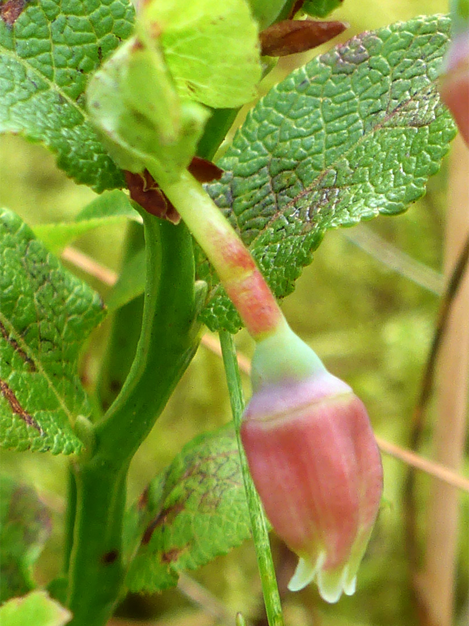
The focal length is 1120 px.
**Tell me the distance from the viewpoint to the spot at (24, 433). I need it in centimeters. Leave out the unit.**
2.9

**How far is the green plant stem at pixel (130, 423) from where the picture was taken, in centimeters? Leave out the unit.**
3.1

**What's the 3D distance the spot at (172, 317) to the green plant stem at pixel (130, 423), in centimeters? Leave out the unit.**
0.4

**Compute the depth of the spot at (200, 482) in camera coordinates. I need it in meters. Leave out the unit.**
0.037

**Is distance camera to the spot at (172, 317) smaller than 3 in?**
Yes

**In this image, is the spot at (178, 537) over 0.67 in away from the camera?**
Yes

